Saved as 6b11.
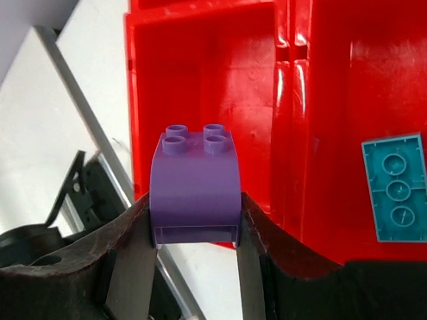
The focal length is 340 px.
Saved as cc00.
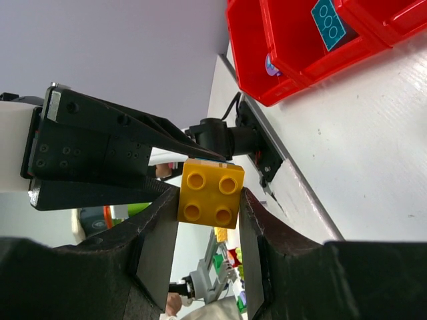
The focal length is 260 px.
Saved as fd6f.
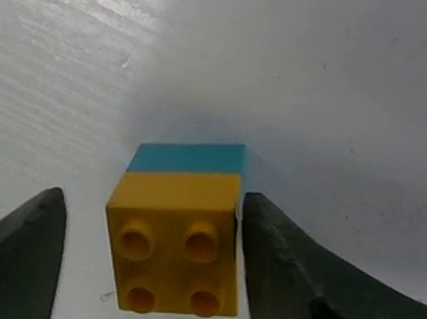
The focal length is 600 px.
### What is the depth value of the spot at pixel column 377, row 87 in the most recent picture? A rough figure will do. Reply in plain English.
Seen from the camera, the spot at pixel column 377, row 87 in the most recent picture lies at a depth of 16cm.

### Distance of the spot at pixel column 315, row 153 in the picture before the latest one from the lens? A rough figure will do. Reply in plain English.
The depth of the spot at pixel column 315, row 153 in the picture before the latest one is 41cm.

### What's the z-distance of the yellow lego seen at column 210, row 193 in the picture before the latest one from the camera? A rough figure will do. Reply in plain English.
From the lens, the yellow lego seen at column 210, row 193 in the picture before the latest one is about 14cm away.

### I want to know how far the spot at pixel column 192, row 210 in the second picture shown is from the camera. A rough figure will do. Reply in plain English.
The spot at pixel column 192, row 210 in the second picture shown lies at roughly 14cm from the camera.

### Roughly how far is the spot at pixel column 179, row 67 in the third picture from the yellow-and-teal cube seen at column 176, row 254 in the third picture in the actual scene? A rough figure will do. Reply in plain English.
In the real scene, the spot at pixel column 179, row 67 in the third picture and the yellow-and-teal cube seen at column 176, row 254 in the third picture are separated by 5cm, point to point.

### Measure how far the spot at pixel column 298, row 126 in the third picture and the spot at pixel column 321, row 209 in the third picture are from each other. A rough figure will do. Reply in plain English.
The spot at pixel column 321, row 209 in the third picture lies at a distance from the spot at pixel column 298, row 126 in the third picture of about 3cm.

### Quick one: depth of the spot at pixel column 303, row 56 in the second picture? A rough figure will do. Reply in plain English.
The spot at pixel column 303, row 56 in the second picture has a depth from the camera of 35cm.

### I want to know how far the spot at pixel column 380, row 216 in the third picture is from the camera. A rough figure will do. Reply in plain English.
The range from the camera to the spot at pixel column 380, row 216 in the third picture is 18cm.

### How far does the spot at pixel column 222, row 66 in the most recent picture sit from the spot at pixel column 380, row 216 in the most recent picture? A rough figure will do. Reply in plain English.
The spot at pixel column 380, row 216 in the most recent picture and the spot at pixel column 222, row 66 in the most recent picture are 6cm apart.

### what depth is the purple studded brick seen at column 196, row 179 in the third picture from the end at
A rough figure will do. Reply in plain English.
The purple studded brick seen at column 196, row 179 in the third picture from the end lies at roughly 13cm from the camera.

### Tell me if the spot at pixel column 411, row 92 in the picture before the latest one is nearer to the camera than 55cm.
yes

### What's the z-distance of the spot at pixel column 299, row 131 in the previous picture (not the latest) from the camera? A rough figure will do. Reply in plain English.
The image puts the spot at pixel column 299, row 131 in the previous picture (not the latest) at a depth of 44cm.

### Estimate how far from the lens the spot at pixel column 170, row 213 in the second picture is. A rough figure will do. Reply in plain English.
The spot at pixel column 170, row 213 in the second picture is at a depth of 12cm.

